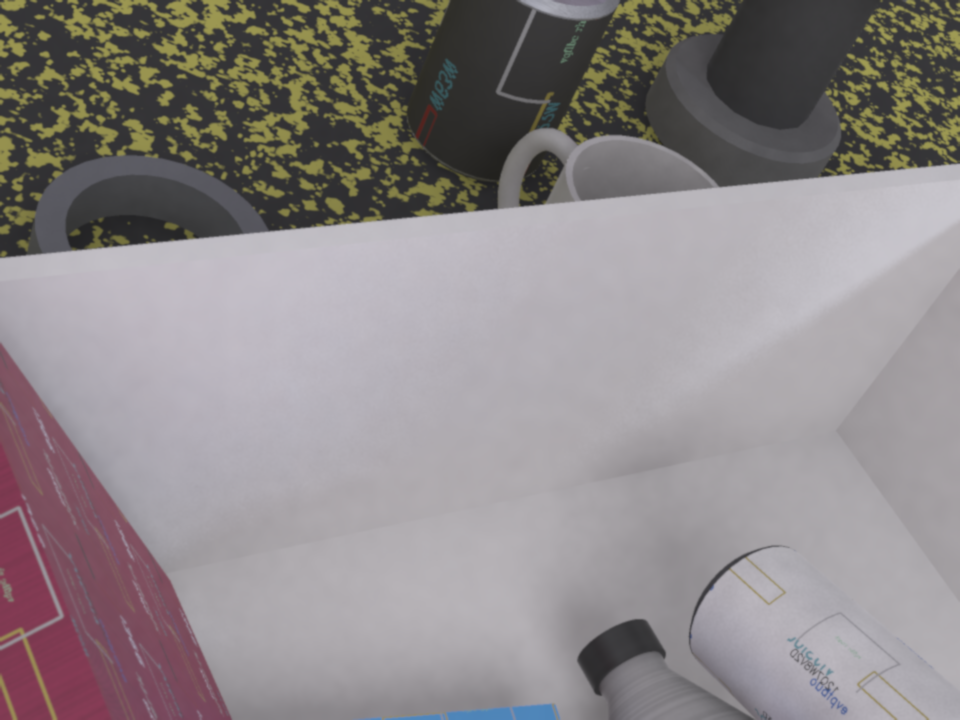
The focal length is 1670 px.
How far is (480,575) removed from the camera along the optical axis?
2.151 ft

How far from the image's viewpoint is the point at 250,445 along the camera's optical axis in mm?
566

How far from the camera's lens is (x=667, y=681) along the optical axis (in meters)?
0.587

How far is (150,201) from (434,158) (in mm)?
160

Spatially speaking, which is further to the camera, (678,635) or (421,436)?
(678,635)

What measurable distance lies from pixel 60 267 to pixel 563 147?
316 millimetres

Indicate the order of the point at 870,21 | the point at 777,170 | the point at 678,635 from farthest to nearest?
the point at 870,21
the point at 777,170
the point at 678,635

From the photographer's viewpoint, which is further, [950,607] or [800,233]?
[950,607]

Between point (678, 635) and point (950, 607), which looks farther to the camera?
point (950, 607)

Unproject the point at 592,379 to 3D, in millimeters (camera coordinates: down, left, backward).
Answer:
(7, -43, -641)

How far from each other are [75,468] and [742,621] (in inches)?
9.47

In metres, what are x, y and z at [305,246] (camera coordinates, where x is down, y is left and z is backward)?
(-0.034, 0.052, -0.498)

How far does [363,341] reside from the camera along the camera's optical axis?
0.549 m

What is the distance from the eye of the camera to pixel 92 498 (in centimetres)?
44.7

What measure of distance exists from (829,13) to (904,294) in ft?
0.634

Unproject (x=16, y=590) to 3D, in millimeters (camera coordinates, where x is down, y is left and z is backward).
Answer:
(44, 89, -321)

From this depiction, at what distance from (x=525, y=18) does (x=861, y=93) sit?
33.5 cm

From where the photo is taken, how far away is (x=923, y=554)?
75.2 centimetres

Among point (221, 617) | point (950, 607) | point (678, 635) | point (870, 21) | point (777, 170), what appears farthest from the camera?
point (870, 21)

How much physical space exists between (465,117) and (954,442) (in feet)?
0.895

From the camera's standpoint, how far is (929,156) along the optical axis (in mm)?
994

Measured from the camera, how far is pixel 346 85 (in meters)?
0.844

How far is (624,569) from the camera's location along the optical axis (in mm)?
684
